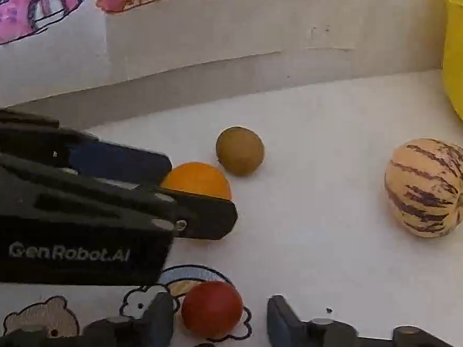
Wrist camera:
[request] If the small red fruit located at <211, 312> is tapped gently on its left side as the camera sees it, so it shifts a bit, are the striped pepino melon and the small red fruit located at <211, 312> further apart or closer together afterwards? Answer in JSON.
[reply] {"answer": "closer together"}
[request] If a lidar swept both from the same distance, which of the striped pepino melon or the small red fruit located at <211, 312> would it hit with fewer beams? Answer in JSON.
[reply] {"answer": "the small red fruit"}
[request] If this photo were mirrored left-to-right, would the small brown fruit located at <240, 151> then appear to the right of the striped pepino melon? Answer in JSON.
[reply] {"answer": "yes"}
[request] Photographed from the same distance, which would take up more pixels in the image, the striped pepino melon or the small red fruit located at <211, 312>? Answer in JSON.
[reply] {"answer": "the striped pepino melon"}
